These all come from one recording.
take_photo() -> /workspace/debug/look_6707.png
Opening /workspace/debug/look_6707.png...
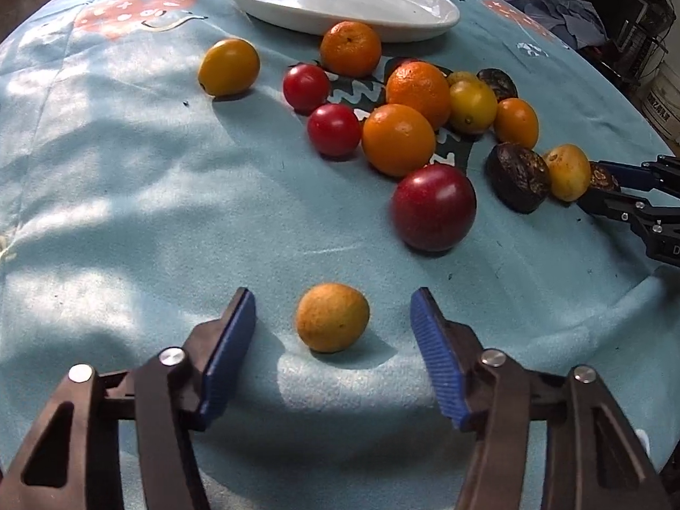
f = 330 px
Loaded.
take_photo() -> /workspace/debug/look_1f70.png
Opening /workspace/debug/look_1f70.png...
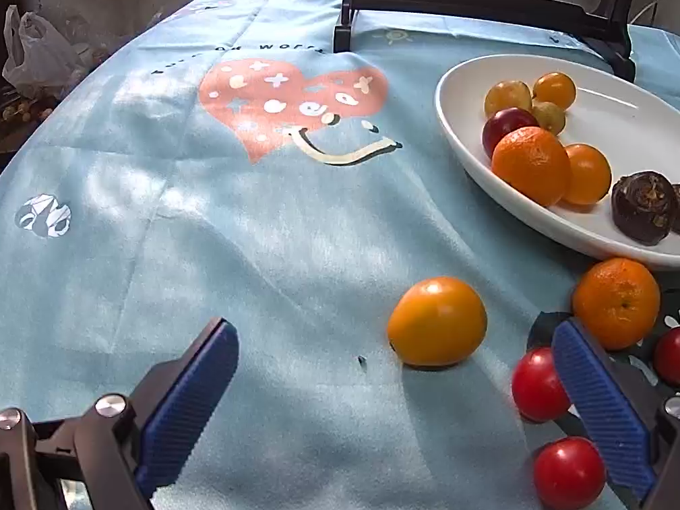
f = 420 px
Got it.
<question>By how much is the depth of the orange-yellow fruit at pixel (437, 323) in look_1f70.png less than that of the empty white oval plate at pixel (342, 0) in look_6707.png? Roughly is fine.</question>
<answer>18 centimetres</answer>
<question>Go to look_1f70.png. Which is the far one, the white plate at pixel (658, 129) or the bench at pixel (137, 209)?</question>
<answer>the white plate</answer>
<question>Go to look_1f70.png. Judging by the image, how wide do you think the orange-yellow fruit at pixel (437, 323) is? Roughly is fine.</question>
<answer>4 centimetres</answer>
